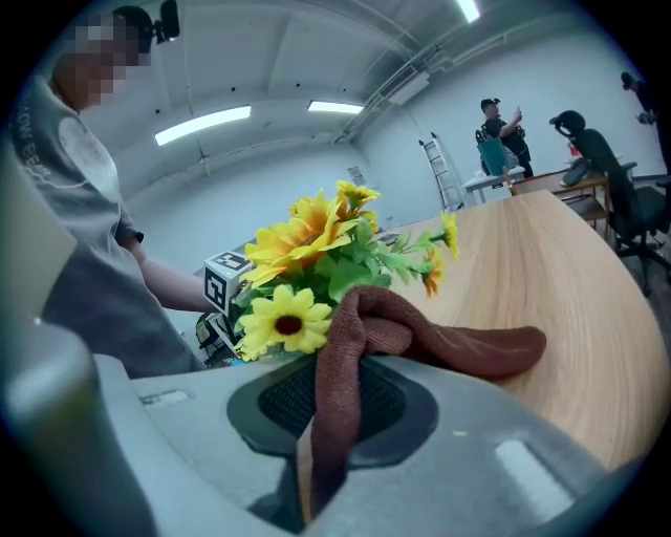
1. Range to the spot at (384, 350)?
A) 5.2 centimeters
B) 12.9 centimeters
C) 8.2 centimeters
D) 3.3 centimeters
C
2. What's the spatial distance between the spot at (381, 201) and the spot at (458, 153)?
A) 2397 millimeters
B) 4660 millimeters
A
